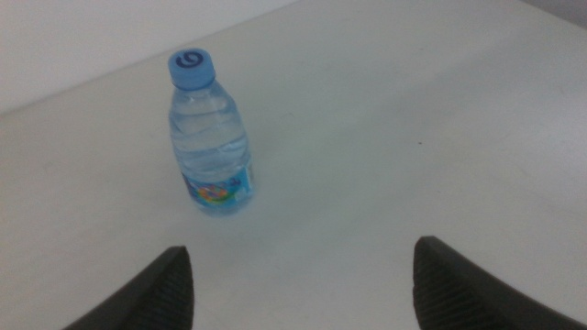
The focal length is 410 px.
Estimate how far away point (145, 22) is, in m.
0.562
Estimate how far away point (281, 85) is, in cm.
54.6
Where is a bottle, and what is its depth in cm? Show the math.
Pixel: (210, 137)
Endpoints: (172, 142), (240, 119)
Apparent span = √((240 − 172)² + (142 − 119)²) = 72 px
True span ≈ 6.0 cm
Distance = focal length × true span ÷ apparent span = 410 × 6.0 ÷ 72 = 34.2 cm
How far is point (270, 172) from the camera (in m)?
0.446
